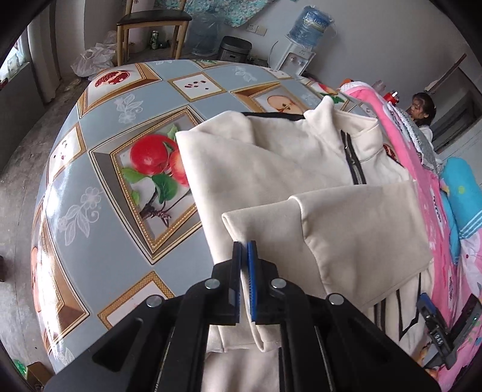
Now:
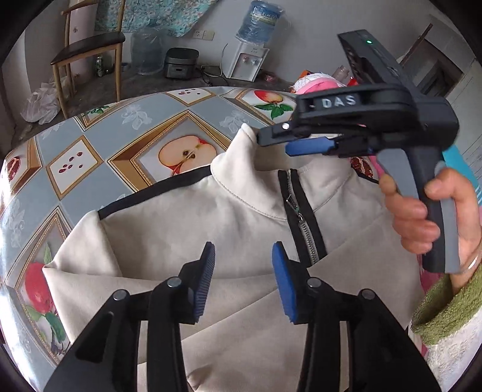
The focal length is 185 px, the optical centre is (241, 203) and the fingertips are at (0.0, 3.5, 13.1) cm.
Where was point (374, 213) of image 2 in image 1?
[396, 181]
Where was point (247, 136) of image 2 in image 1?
[331, 104]
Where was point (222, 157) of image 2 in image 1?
[311, 112]
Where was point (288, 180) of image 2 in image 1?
[345, 139]
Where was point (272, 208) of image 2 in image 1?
[338, 148]
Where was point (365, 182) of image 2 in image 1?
[390, 160]
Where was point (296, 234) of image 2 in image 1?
[351, 169]
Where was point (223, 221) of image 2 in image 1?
[312, 145]
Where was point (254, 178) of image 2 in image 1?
[332, 128]
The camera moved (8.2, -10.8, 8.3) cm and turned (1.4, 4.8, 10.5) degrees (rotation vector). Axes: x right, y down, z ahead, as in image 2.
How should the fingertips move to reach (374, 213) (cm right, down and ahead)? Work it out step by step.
Same point in image 1: (396, 181)
Lens distortion: too large to triangulate
Depth by eye ≈ 23.2 cm
Right of the camera ≈ 20.6 cm
Down from the camera ≈ 1.5 cm
From the fingertips = (right, down, depth) - fingertips = (20.6, 1.5, 23.2) - (0.0, 3.5, 13.1) = (20.6, -2.0, 10.1) cm
Would closing now pinch that exact spot? no
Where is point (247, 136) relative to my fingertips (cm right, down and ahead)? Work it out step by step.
Same point in image 1: (331, 104)
Lens distortion: too large to triangulate
Depth by eye ≈ 16.1 cm
Right of the camera ≈ 0.6 cm
Down from the camera ≈ -6.0 cm
From the fingertips = (right, down, depth) - fingertips = (0.6, -6.0, 16.1) - (0.0, 3.5, 13.1) = (0.6, -9.5, 3.0) cm
Would closing now pinch that exact spot? no
